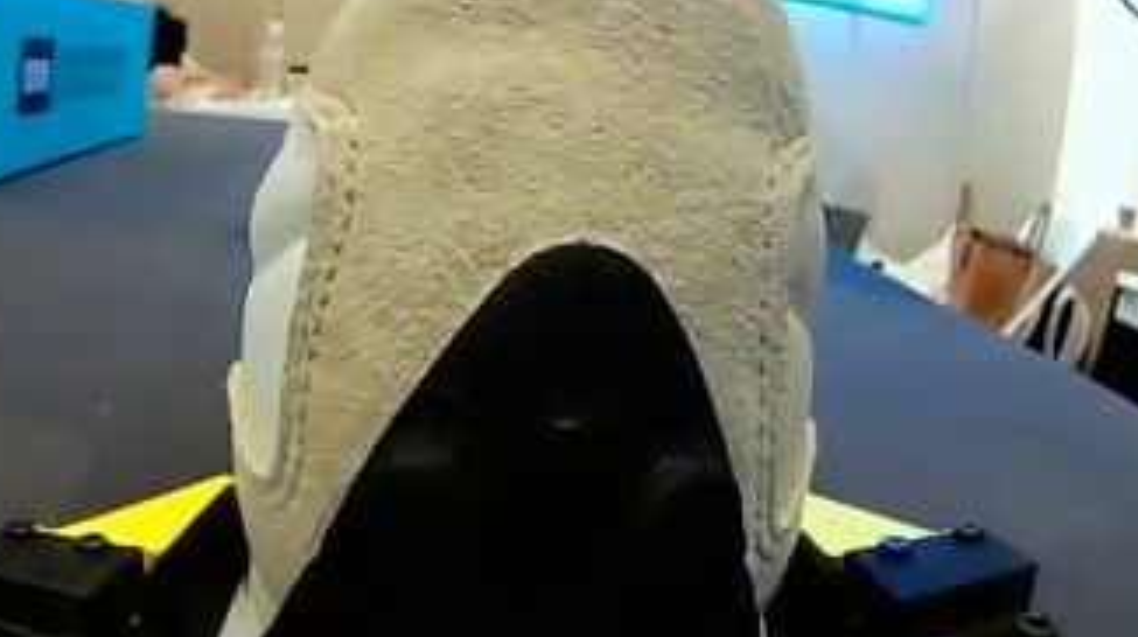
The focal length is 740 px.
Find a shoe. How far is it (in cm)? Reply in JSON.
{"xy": [540, 159], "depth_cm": 8.0}
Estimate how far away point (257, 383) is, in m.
0.083
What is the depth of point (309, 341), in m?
0.079
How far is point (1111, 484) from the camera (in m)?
0.187
